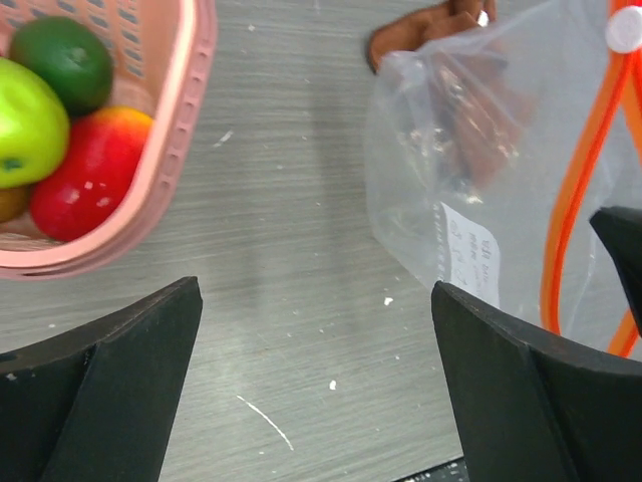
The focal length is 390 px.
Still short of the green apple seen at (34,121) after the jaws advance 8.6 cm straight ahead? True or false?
true
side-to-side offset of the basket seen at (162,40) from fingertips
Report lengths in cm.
Best guess: 11.0 cm to the left.
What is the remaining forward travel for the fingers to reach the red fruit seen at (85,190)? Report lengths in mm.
Still 126 mm.
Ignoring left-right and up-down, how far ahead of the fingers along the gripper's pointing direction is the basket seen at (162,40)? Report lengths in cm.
20.0 cm in the pointing direction.
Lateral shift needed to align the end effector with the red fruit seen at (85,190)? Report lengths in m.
Should be 0.169 m to the left.
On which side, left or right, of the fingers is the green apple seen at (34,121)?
That's left.
